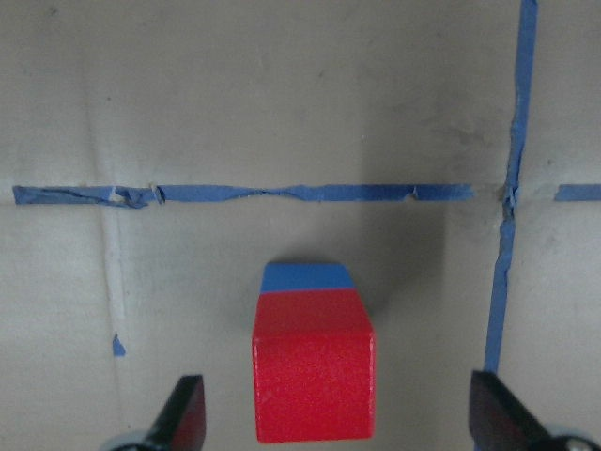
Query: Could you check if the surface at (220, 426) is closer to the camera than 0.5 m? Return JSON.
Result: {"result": true}
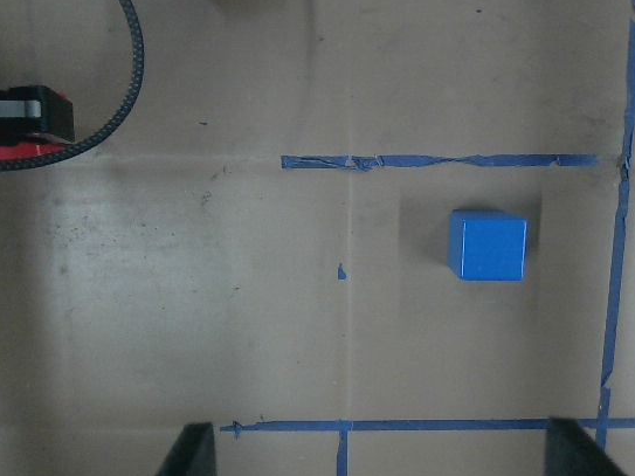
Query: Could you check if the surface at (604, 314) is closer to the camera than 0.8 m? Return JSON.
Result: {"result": true}
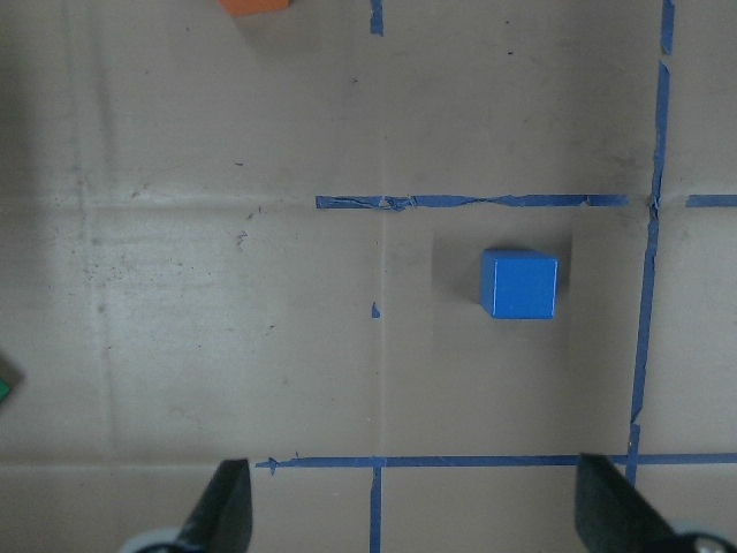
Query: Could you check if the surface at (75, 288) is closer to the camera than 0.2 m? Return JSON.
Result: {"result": false}
